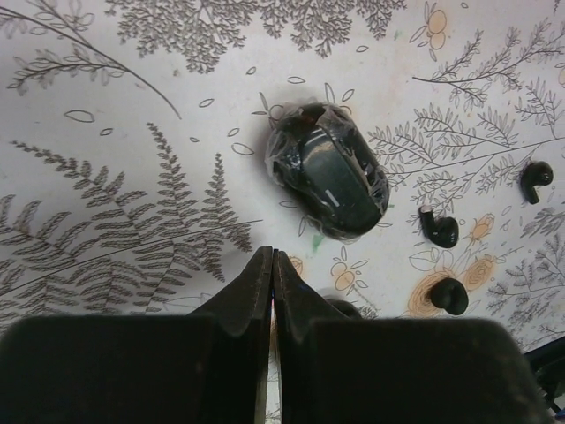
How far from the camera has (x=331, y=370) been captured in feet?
0.101

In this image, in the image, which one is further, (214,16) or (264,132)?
(264,132)

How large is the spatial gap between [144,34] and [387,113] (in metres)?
0.110

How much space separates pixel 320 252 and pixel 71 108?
0.126 meters

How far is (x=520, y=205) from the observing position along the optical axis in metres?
0.232

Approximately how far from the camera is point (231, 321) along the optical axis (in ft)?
0.241

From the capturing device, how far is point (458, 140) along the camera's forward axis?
0.188 metres

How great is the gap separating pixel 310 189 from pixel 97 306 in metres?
0.102

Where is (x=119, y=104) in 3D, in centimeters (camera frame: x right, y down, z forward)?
(-5.5, -3.9, 12.1)

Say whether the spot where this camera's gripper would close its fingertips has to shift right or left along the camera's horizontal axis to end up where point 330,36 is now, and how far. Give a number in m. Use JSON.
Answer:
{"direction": "right", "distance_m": 0.024}

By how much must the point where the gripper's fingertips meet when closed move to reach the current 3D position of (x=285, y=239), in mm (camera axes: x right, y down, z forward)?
(6, -6, 20)

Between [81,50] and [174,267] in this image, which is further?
[174,267]

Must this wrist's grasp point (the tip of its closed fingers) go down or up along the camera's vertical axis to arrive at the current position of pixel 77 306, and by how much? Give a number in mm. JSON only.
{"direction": "down", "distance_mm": 20}

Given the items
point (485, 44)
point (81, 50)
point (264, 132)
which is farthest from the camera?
point (485, 44)

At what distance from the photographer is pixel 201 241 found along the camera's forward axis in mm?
153

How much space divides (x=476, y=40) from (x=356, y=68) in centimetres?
6.9

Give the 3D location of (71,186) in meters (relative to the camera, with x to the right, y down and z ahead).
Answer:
(-0.074, -0.010, 0.125)

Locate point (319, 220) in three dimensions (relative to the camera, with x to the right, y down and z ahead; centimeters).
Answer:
(1.8, 0.2, 14.7)

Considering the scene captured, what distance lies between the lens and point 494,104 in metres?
0.188

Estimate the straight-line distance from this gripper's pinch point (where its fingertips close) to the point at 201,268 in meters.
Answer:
0.034

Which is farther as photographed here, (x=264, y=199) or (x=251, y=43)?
(x=264, y=199)

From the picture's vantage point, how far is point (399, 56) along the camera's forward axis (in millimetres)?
155

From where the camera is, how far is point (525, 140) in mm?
209

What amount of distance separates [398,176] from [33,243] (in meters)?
0.166

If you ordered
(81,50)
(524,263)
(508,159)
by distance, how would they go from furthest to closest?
(524,263), (508,159), (81,50)

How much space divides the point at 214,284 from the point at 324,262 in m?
0.059

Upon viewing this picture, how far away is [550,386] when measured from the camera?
1.213 ft
